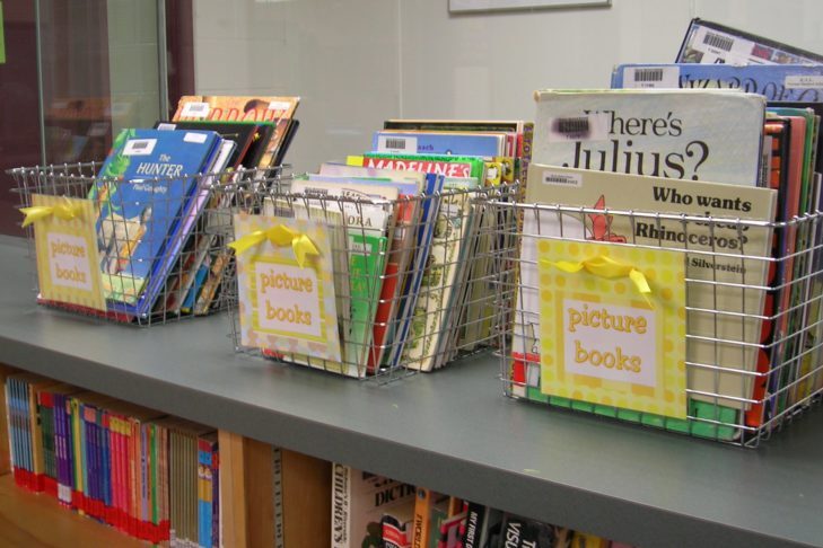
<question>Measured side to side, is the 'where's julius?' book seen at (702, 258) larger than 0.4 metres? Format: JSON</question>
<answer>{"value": false}</answer>
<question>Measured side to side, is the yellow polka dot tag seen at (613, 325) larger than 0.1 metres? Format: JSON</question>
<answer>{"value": true}</answer>
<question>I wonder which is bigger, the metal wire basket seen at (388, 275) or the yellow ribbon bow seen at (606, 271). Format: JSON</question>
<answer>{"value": "metal wire basket"}</answer>
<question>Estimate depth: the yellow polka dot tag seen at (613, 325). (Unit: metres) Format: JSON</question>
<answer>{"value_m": 1.44}</answer>
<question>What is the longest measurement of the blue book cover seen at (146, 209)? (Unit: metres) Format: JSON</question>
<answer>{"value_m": 0.26}</answer>
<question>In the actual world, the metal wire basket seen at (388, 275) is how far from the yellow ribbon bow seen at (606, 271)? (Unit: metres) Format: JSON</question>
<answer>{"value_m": 0.30}</answer>
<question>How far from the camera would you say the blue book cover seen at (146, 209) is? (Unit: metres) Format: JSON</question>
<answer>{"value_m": 1.98}</answer>
